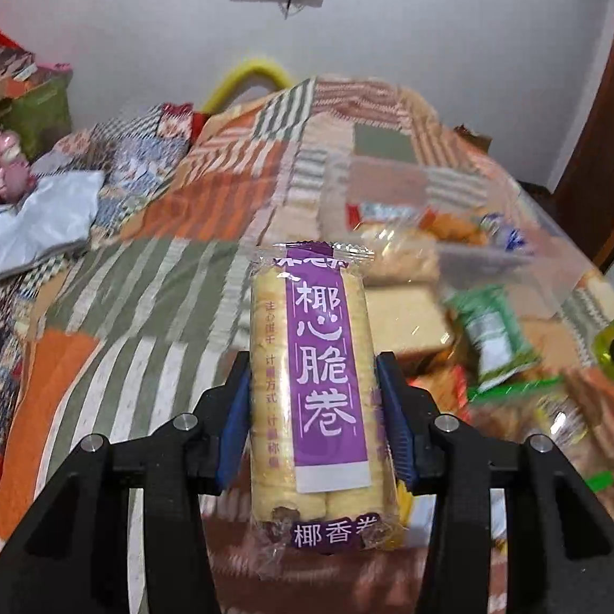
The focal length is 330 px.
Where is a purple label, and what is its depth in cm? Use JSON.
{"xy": [330, 450], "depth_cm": 8.3}
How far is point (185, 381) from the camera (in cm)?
19.2
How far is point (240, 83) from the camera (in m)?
1.305
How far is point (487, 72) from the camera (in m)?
1.372
